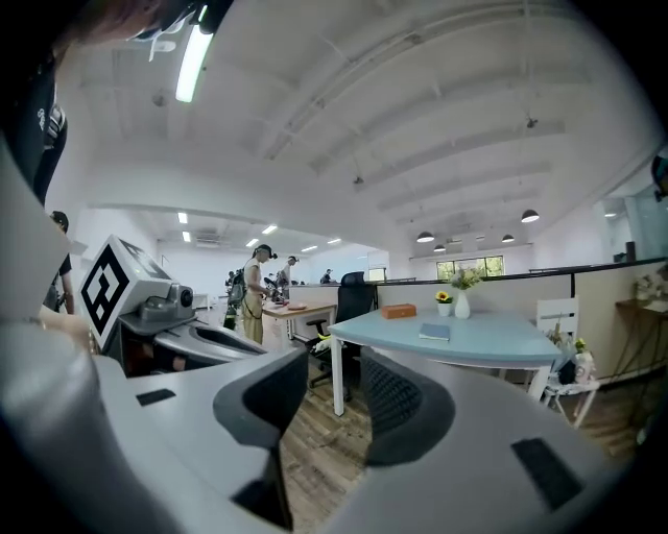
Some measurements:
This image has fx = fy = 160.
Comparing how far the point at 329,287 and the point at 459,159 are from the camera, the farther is the point at 459,159.
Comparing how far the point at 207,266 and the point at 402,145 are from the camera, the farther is the point at 207,266.
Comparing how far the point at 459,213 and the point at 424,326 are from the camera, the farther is the point at 459,213.
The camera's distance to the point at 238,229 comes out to 5.3m.
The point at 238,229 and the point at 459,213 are 8.0m apart.
